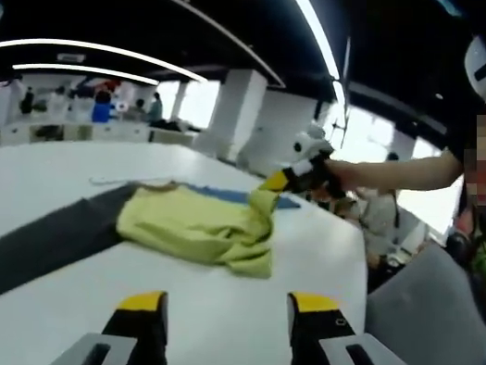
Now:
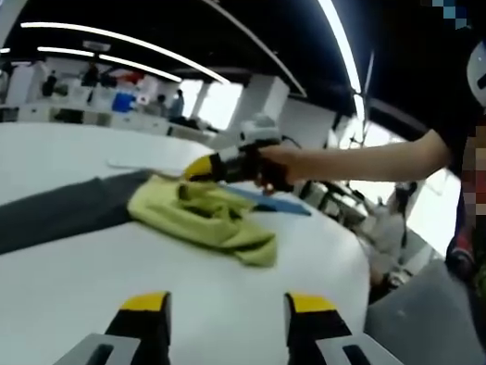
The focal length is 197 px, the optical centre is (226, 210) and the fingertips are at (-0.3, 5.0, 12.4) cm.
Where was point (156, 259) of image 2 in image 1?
[153, 280]
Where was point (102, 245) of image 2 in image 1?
[97, 271]
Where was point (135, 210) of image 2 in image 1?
[125, 229]
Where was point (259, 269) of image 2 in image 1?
[256, 279]
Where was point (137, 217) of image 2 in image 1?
[128, 236]
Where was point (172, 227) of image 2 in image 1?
[165, 243]
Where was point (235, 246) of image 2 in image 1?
[231, 258]
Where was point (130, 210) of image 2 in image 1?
[119, 230]
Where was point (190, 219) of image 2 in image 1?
[182, 232]
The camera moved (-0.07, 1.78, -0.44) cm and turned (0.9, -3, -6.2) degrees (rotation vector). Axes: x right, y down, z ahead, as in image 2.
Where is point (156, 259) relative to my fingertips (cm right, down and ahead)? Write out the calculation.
Same point in image 1: (153, 280)
Lens distortion: too large to triangulate
Depth ≈ 21.5 cm
Right of the camera ≈ -8.1 cm
Down from the camera ≈ 5.7 cm
Offset = (right, down, depth) - fingertips = (-8.1, 5.7, 21.5) - (-0.3, 5.0, 12.4) = (-7.8, 0.7, 9.1) cm
Is that point where the fingertips would close? no
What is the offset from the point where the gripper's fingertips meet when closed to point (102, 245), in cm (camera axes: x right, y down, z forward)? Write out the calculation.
Same point in image 1: (97, 271)
Lens distortion: too large to triangulate
Depth ≈ 19.4 cm
Right of the camera ≈ -14.4 cm
Down from the camera ≈ 4.0 cm
Offset = (right, down, depth) - fingertips = (-14.4, 4.0, 19.4) - (-0.3, 5.0, 12.4) = (-14.1, -1.0, 7.0) cm
Is that point where the fingertips would close? no
